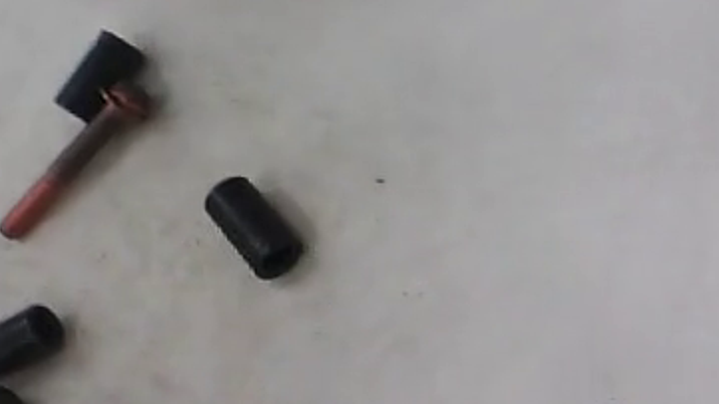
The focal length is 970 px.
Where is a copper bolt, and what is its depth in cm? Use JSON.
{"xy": [126, 110], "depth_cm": 34.6}
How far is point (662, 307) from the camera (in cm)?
26.2
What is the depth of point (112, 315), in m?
0.324
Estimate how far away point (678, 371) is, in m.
0.255
